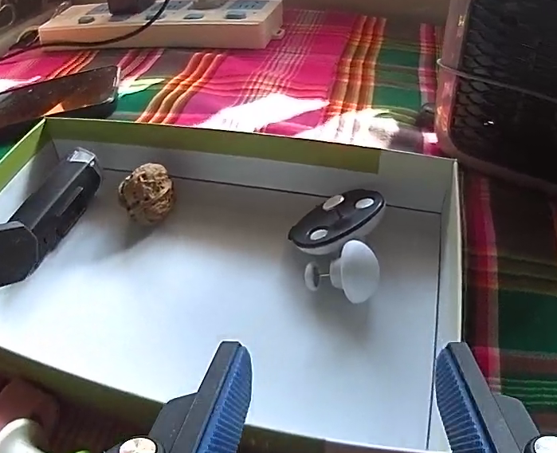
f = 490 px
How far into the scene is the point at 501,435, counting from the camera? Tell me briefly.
It's 7.6 centimetres away.

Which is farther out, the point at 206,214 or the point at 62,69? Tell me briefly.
Probably the point at 62,69.

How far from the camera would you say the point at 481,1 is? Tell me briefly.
I'd say 20.8 centimetres.

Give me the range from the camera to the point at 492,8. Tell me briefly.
It's roughly 20.7 centimetres from the lens.

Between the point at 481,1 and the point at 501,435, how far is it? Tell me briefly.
It's about 20.8 centimetres.

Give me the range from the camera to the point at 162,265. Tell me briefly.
22.7 centimetres.

